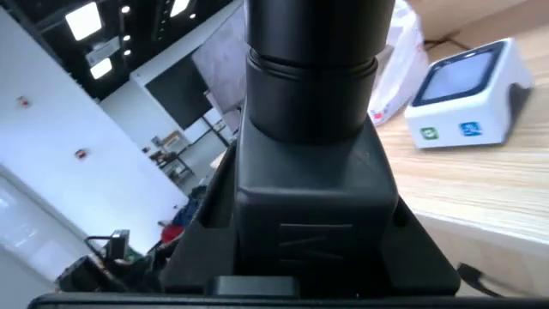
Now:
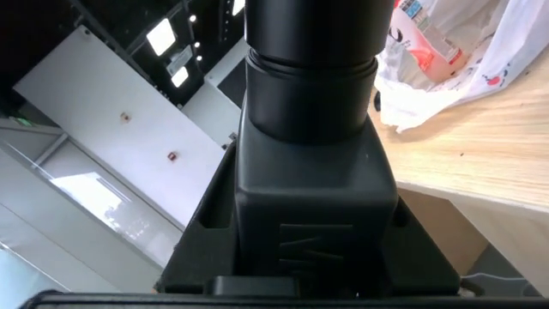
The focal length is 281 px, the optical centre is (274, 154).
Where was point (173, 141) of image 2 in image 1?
[84, 137]
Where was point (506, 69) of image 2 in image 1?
[386, 108]
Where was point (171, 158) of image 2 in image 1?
[80, 156]
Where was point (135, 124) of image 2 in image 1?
[35, 111]
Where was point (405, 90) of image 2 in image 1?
hidden
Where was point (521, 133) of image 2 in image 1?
[390, 155]
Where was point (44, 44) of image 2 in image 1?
out of view
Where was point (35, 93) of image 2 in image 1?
out of view
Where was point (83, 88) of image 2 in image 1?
out of view
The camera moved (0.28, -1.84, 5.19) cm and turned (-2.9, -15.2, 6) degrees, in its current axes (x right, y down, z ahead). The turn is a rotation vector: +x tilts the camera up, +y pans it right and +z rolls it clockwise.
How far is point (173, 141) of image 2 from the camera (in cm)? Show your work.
Match in image 1: (84, 137)
Lens distortion: small
Corrected for the turn = (84, 137) rotated by (2.9, 15.2, -6) degrees = (176, 140)
Shift in x = 176 - 173 = 3 px, too small to triangulate
Depth by eye ≈ 374.4 cm
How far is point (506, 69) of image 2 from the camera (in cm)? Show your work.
Match in image 1: (386, 108)
Lens distortion: small
Corrected for the turn = (386, 108) rotated by (2.9, 15.2, -6) degrees = (479, 67)
Shift in x = 479 - 506 = -27 px
Pixels from centre = 479 - 274 = 205 px
Depth = (focal length × move right - pixels from centre × move ahead) / shift = (281 × 0.28 - 205 × 5.19) / (-27) = (78.68 - 1063.95) / (-27) = -985.27 / (-27) = 36.5 cm
